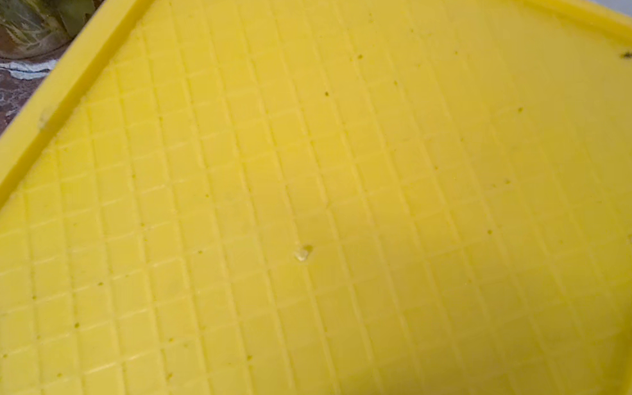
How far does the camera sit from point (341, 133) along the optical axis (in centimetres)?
12.9

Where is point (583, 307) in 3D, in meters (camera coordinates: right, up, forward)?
(0.068, -0.026, 0.103)

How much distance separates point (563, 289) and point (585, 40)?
0.236ft

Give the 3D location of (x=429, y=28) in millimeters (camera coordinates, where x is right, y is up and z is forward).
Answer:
(36, 49, 137)

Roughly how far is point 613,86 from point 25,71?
1.558ft

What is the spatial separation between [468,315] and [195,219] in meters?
0.078

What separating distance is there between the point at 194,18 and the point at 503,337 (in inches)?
5.11

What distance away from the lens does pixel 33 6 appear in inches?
15.99

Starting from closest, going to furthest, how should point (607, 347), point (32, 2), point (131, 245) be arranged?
point (607, 347)
point (131, 245)
point (32, 2)

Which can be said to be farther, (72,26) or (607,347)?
(72,26)

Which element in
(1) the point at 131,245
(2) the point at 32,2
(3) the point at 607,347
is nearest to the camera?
(3) the point at 607,347

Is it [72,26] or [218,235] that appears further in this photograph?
[72,26]

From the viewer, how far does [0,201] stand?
131 mm

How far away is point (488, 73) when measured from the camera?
0.424 ft

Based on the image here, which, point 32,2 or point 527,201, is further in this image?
point 32,2

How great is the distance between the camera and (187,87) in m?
0.140

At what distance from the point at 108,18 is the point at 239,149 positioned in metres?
0.061

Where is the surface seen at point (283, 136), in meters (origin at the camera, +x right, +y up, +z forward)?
(-0.009, 0.017, 0.131)

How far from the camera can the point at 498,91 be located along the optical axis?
0.127 meters

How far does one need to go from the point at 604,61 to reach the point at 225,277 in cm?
12.4

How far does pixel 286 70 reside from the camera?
13.8 centimetres

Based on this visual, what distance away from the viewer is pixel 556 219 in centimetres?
11.2

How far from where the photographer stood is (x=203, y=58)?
0.143 metres
